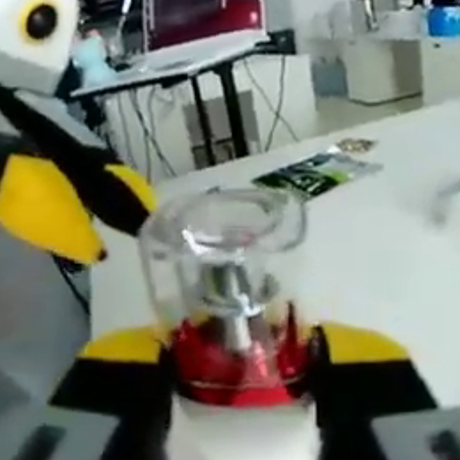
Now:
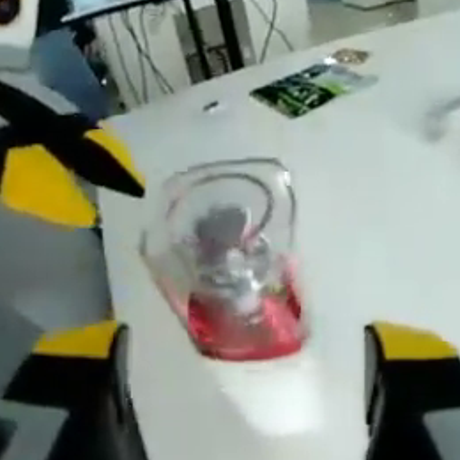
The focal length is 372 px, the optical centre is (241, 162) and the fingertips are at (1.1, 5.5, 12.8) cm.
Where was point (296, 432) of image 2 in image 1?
out of view
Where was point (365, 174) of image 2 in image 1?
[367, 257]
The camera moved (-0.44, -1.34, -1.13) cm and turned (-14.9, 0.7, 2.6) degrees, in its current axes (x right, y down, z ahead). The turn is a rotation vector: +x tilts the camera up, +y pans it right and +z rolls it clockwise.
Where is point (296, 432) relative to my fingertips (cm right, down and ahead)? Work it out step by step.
In image 1: out of view, so can't triangulate
Depth ≈ 17.0 cm
Right of the camera ≈ 3.1 cm
Down from the camera ≈ 15.5 cm
Offset = (right, down, depth) - fingertips = (3.1, 15.5, 17.0) - (1.1, 5.5, 12.8) = (2.0, 10.0, 4.2) cm
Between the fingers? no
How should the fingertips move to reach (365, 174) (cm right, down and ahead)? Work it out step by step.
In image 1: (367, 257)
Lens distortion: too large to triangulate
Depth ≈ 34.3 cm
Right of the camera ≈ 11.9 cm
Down from the camera ≈ 1.1 cm
Offset = (right, down, depth) - fingertips = (11.9, 1.1, 34.3) - (1.1, 5.5, 12.8) = (10.8, -4.4, 21.5) cm
Between the fingers? no
